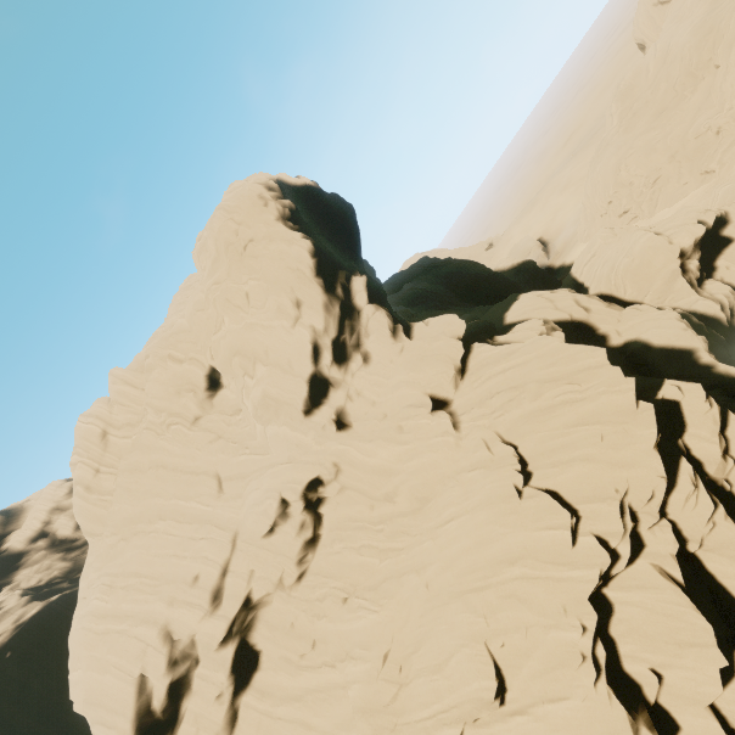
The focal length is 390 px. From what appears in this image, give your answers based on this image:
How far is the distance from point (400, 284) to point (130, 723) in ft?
174

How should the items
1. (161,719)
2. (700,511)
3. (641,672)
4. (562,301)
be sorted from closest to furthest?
(641,672), (700,511), (161,719), (562,301)

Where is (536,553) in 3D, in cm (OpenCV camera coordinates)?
(724, 797, 1673)

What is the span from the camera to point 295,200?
109ft

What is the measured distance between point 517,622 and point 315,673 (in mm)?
15097

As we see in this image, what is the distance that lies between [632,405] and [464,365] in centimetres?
957

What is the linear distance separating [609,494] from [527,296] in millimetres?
20866

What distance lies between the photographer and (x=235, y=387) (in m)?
29.4

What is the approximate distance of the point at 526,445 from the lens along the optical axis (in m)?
19.7

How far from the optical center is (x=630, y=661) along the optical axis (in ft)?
49.2

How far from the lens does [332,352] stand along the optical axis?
25.4 m

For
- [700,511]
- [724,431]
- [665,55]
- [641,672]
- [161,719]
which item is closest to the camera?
[641,672]

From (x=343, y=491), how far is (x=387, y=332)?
35.0 ft

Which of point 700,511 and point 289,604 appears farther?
point 289,604

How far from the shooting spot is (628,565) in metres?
16.1

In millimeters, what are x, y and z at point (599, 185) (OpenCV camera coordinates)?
(36131, -28435, 61037)

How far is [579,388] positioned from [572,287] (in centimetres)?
3113

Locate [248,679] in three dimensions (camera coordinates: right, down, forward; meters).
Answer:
(-7.78, 20.42, 25.36)

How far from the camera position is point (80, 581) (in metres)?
32.1

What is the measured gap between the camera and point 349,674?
21.7 meters

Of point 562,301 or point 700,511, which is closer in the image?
point 700,511

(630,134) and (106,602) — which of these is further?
(630,134)

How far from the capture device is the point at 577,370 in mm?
19773
